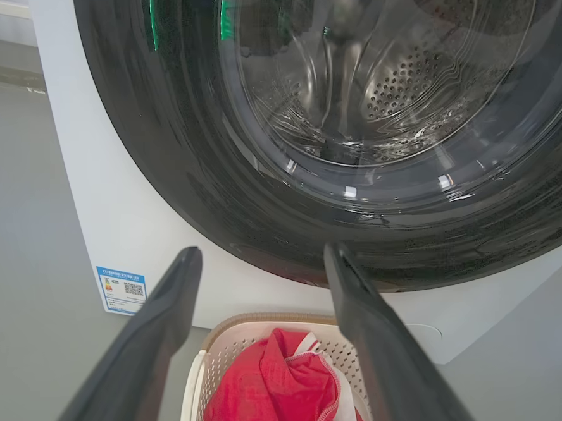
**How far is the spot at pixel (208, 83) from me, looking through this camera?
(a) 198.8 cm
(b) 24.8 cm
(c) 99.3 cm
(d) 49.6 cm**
(b) 24.8 cm

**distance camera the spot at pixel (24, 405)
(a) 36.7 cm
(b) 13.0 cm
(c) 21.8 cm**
(a) 36.7 cm

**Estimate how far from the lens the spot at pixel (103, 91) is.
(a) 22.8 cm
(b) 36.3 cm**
(a) 22.8 cm

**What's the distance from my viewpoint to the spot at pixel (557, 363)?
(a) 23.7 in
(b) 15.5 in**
(a) 23.7 in

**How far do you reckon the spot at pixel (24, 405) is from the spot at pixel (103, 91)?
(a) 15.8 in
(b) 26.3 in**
(a) 15.8 in

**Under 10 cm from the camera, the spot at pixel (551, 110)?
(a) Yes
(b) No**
(b) No

